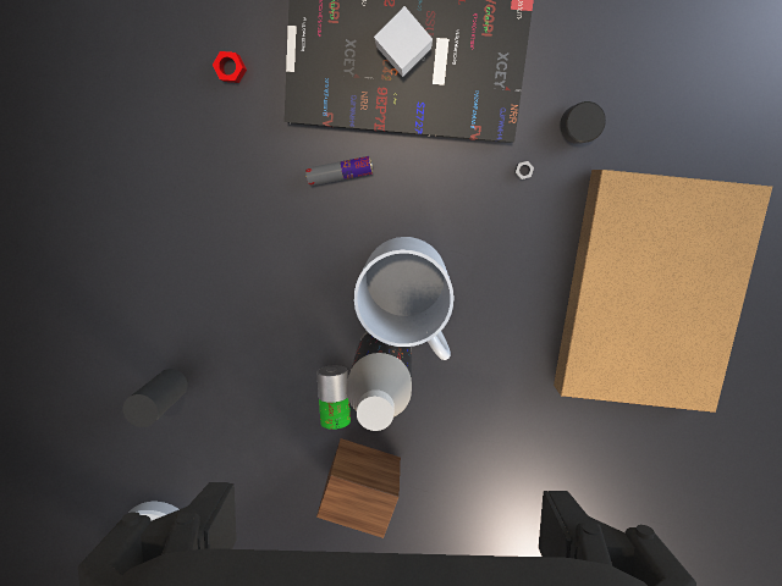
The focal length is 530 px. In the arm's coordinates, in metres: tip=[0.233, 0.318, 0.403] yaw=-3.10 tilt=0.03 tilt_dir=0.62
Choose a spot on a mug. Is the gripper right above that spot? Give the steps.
Mug: pixel (406, 294)
Going straight down, the gripper lands at: (404, 280)
Gap right in the picture: about 0.002 m
Gap up in the picture: about -0.016 m
Picture right, in the arm's axes = (cos(yaw), sin(yaw)) = (cos(-3.10), sin(-3.10)) = (-0.999, -0.042)
Picture up, in the arm's axes = (-sin(yaw), cos(yaw)) = (0.042, -0.999)
Move = gap right * picture right + gap up * picture up = 0.002 * (-0.999, -0.042) + (-0.016) * (0.042, -0.999) = (-0.003, 0.016) m
Goal = tip + move = (0.233, 0.318) + (-0.003, 0.016) = (0.230, 0.334) m
Length of the move = sqrt((-0.003)^2 + 0.016^2) = 0.016 m
Lined up (within 0.02 m)? 0.016 < 0.02, so yes
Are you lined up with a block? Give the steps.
Block: pixel (361, 488)
Going straight down, the gripper lands at: (404, 280)
Gap right in the picture: about -0.037 m
Gap up in the picture: about -0.202 m
Picture right, in the arm's axes = (cos(yaw), sin(yaw)) = (cos(-3.10), sin(-3.10)) = (-0.999, -0.042)
Picture up, in the arm's axes = (-sin(yaw), cos(yaw)) = (0.042, -0.999)
Move = gap right * picture right + gap up * picture up = -0.037 * (-0.999, -0.042) + (-0.202) * (0.042, -0.999) = (0.028, 0.203) m
Goal = tip + move = (0.233, 0.318) + (0.028, 0.203) = (0.261, 0.521) m
Length of the move = sqrt(0.028^2 + 0.203^2) = 0.205 m
Lined up (within 0.02 m)? 0.205 >= 0.02, so no
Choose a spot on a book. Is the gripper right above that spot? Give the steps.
Book: pixel (431, 92)
Going straight down, the gripper lands at: (404, 280)
Gap right in the picture: about 0.021 m
Gap up in the picture: about 0.186 m
Picture right, in the arm's axes = (cos(yaw), sin(yaw)) = (cos(-3.10), sin(-3.10)) = (-0.999, -0.042)
Picture up, in the arm's axes = (-sin(yaw), cos(yaw)) = (0.042, -0.999)
Move = gap right * picture right + gap up * picture up = 0.021 * (-0.999, -0.042) + 0.186 * (0.042, -0.999) = (-0.013, -0.187) m
Goal = tip + move = (0.233, 0.318) + (-0.013, -0.187) = (0.220, 0.131) m
Length of the move = sqrt((-0.013)^2 + (-0.187)^2) = 0.187 m
Lined up (within 0.02 m)? 0.187 >= 0.02, so no
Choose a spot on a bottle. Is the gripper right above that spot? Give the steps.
Bottle: pixel (379, 382)
Going straight down, the gripper lands at: (404, 280)
Gap right in the picture: about -0.018 m
Gap up in the picture: about -0.062 m
Picture right, in the arm's axes = (cos(yaw), sin(yaw)) = (cos(-3.10), sin(-3.10)) = (-0.999, -0.042)
Picture up, in the arm's axes = (-sin(yaw), cos(yaw)) = (0.042, -0.999)
Move = gap right * picture right + gap up * picture up = -0.018 * (-0.999, -0.042) + (-0.062) * (0.042, -0.999) = (0.015, 0.063) m
Goal = tip + move = (0.233, 0.318) + (0.015, 0.063) = (0.248, 0.381) m
Length of the move = sqrt(0.015^2 + 0.063^2) = 0.065 m
Lined up (within 0.02 m)? 0.065 >= 0.02, so no
